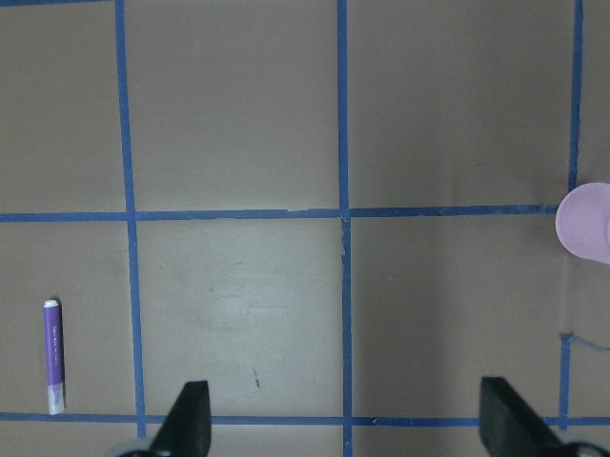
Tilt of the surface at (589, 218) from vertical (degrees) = 5
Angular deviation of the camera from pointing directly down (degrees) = 8
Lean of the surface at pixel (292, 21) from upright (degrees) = 90
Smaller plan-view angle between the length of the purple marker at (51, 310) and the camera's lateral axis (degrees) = 89
